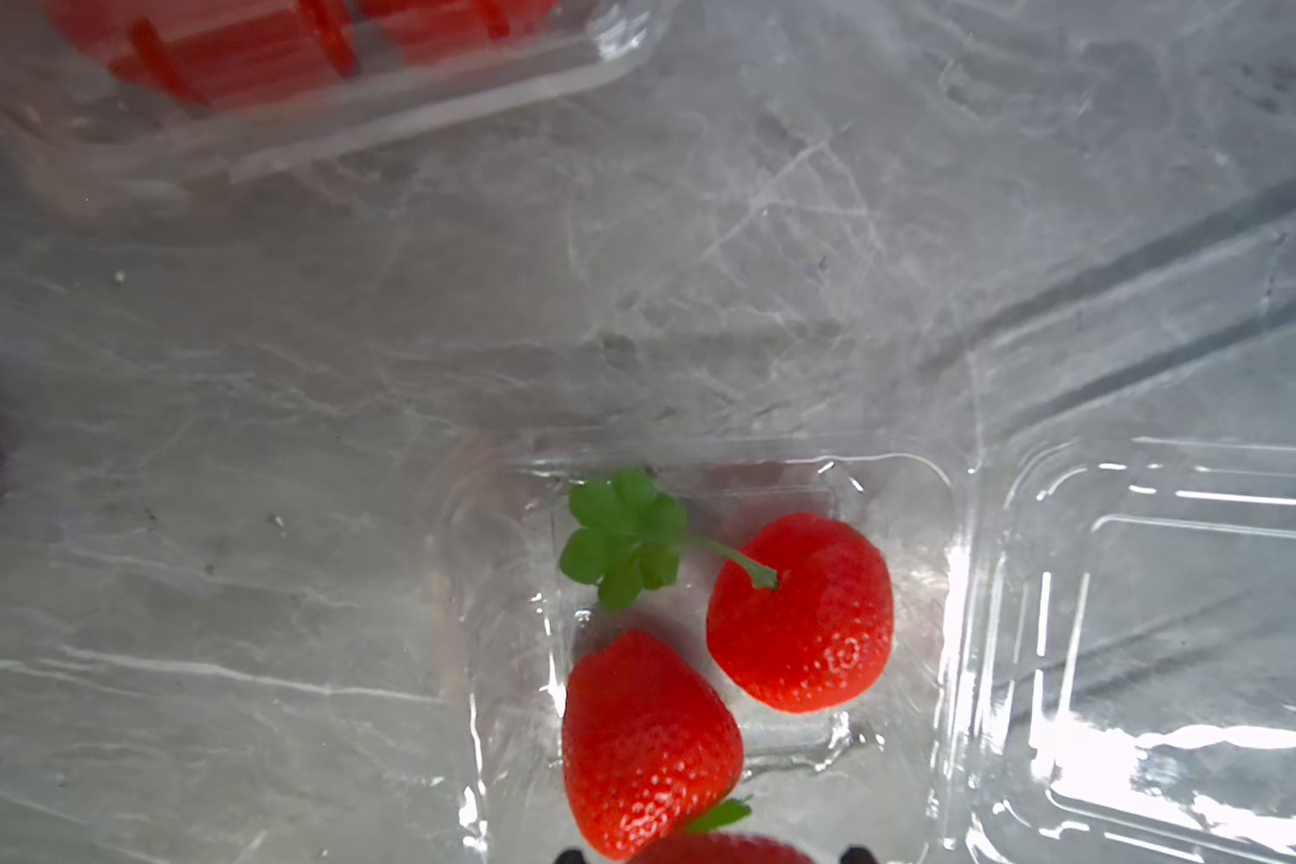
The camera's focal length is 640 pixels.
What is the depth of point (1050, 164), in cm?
13.3
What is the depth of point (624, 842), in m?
0.14
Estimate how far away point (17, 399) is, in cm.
12.9
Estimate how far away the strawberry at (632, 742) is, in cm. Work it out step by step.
Actual size ≈ 3.7 cm
Edges: (565, 782), (715, 693)
Size in the image = √((715 - 565)² + (782 - 693)²) = 174 px
Depth = focal length · actual size / size in the image = 640 · 3.7 / 174 = 13.6 cm
